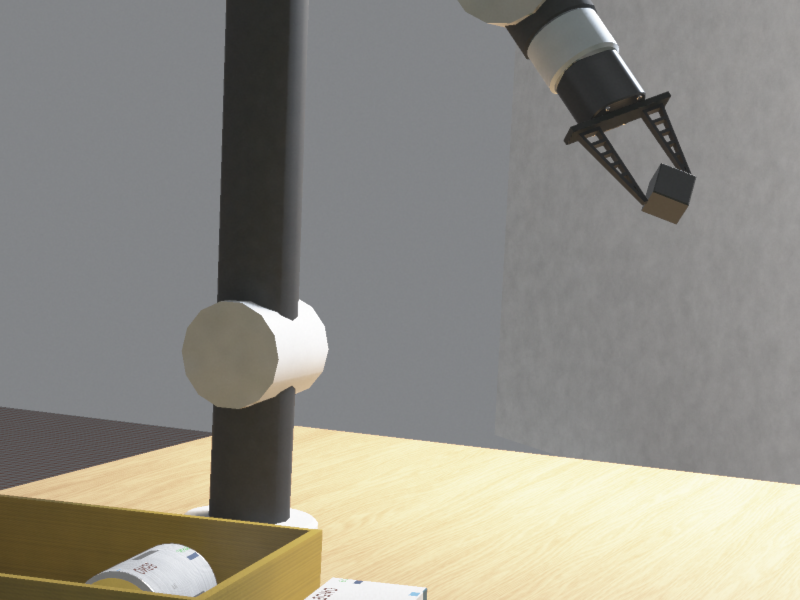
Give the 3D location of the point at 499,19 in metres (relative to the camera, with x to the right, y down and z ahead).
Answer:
(0.087, -0.245, 1.609)

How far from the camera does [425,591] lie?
136.1 cm

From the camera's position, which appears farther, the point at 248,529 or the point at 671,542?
the point at 671,542

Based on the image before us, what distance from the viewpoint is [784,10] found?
5.197 metres

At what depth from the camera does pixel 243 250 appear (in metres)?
1.685

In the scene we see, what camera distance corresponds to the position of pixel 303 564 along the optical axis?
1469 millimetres

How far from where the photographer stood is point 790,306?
5167mm

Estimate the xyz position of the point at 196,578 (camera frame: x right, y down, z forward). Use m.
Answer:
(-0.153, 0.210, 1.387)

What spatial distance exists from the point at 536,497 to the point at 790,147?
3282 mm

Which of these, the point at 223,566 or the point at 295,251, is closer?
the point at 223,566

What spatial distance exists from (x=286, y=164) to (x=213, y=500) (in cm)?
32.1

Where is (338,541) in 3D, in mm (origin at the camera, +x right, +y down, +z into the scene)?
(-61, 238, 1815)

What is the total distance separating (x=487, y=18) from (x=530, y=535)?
563 mm

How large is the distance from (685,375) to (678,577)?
3.926 meters

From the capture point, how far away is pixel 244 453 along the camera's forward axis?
1.698m

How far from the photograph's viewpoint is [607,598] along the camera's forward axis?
1.637m

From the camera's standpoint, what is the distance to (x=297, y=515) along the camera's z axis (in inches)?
69.25

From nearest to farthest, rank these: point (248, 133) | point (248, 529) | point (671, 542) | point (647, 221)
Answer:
point (248, 529) < point (248, 133) < point (671, 542) < point (647, 221)

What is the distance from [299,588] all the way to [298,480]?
66.5 cm

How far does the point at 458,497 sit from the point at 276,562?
0.686 m

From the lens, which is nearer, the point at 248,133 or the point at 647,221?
the point at 248,133

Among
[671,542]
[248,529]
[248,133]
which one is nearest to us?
[248,529]

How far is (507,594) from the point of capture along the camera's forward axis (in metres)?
1.634
